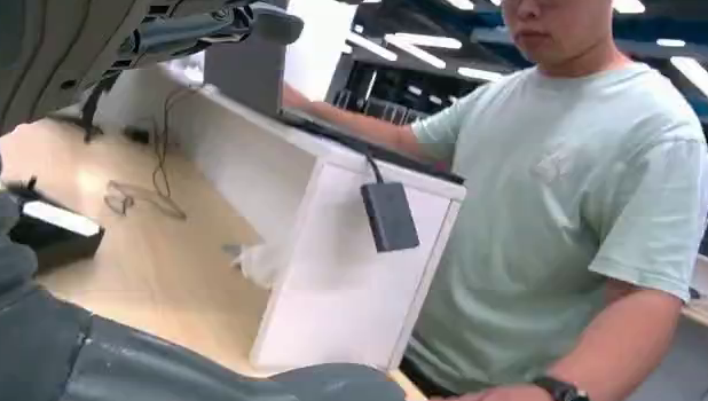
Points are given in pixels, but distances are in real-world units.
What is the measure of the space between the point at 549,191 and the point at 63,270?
2.069 ft

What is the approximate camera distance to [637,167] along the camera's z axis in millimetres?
636

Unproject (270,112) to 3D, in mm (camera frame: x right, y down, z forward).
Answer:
(-103, -109, 617)

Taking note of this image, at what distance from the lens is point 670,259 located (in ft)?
1.93

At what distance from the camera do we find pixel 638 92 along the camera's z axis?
66.8 centimetres

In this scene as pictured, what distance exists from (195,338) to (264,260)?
0.863 feet

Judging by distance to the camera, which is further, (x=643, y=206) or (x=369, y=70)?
(x=369, y=70)

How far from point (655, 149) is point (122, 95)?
151.4 centimetres

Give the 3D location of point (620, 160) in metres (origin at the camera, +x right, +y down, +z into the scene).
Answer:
(0.351, -0.052, 0.648)

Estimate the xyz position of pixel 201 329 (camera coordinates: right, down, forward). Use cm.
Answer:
(-17.3, 14.6, 57.0)

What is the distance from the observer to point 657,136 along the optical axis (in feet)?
2.06

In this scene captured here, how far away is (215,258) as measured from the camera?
2.630ft

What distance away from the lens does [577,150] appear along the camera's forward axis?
2.237 feet

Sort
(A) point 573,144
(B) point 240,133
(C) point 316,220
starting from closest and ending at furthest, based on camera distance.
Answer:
(C) point 316,220, (A) point 573,144, (B) point 240,133

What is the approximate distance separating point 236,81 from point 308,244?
0.30m

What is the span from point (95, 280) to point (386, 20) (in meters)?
4.44

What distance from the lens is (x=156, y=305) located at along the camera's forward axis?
0.58 m

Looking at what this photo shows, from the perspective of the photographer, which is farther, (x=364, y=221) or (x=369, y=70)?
(x=369, y=70)

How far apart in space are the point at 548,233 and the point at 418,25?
4233 millimetres

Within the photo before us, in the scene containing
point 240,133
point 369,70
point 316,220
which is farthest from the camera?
point 369,70

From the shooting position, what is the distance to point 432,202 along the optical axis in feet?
1.94

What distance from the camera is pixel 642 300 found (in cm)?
57.4

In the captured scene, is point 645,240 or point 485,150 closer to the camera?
point 645,240
